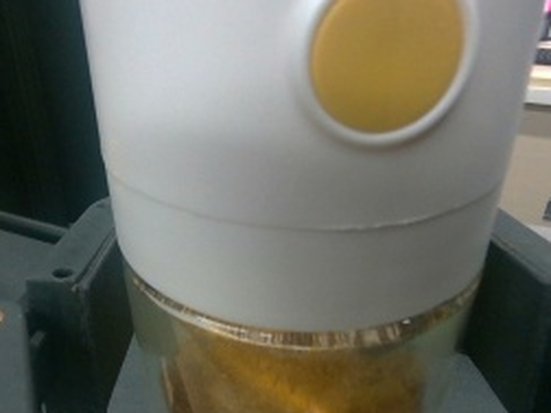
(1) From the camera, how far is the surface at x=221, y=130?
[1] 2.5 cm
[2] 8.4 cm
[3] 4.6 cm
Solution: [3]
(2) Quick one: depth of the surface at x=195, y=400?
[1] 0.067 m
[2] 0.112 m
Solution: [1]
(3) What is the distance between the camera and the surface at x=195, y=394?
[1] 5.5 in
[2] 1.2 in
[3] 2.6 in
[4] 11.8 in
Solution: [3]
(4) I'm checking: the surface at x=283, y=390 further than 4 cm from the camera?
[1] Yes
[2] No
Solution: [1]
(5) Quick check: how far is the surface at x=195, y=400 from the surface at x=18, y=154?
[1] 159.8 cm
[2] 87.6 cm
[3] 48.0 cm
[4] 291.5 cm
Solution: [1]
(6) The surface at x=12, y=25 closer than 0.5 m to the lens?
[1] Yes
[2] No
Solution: [2]
